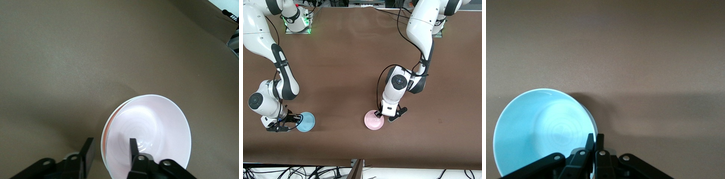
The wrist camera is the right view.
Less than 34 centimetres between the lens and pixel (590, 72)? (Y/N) Y
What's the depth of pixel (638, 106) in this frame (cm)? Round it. Maybe 18 centimetres.
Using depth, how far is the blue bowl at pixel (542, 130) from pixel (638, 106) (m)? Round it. Estimated: 0.13 metres.
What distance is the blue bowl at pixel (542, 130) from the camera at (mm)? It's 192 millimetres away.
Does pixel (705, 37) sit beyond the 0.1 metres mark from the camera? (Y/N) Y
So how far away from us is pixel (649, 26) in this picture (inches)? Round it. That's 7 inches.
